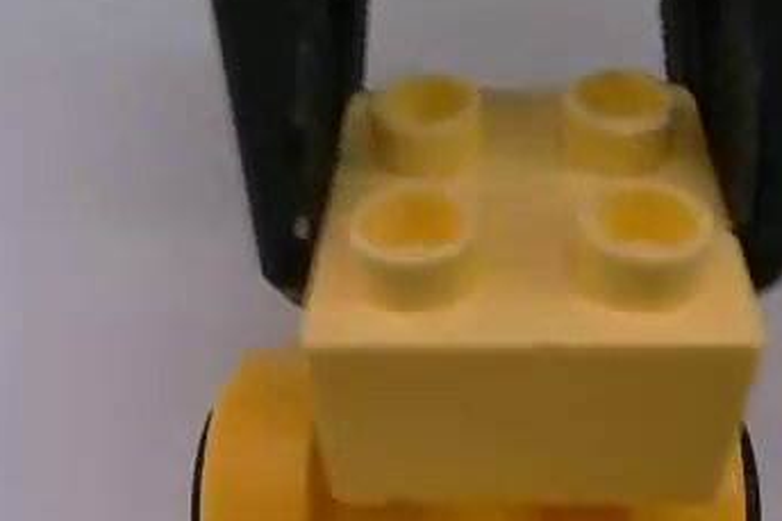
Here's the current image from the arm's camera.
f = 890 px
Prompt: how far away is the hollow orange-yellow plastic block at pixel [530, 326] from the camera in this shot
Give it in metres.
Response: 0.064

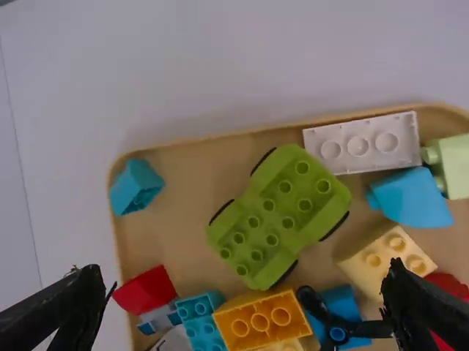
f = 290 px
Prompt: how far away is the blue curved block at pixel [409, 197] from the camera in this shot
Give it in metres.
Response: 0.152

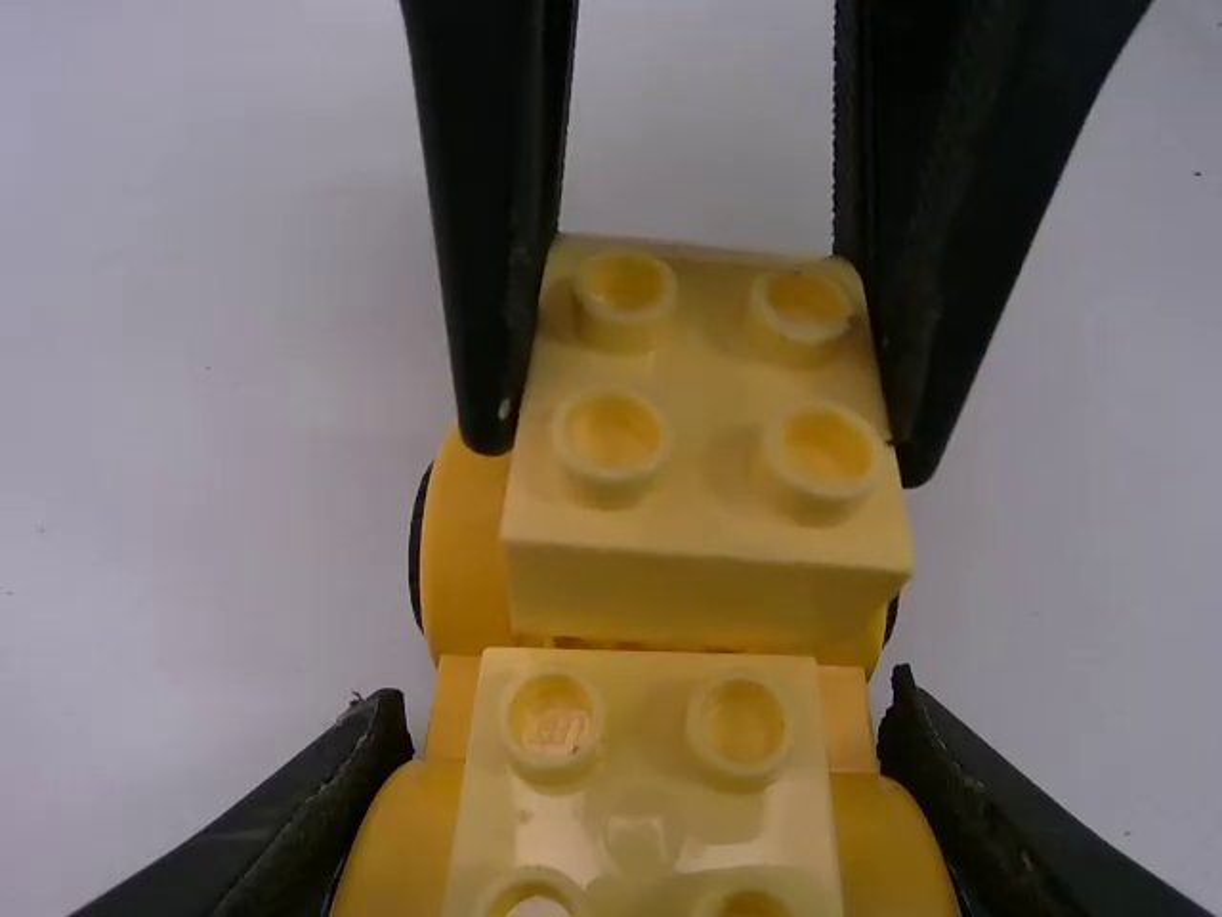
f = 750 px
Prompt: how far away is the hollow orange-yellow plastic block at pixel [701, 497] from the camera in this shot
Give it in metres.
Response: 0.061

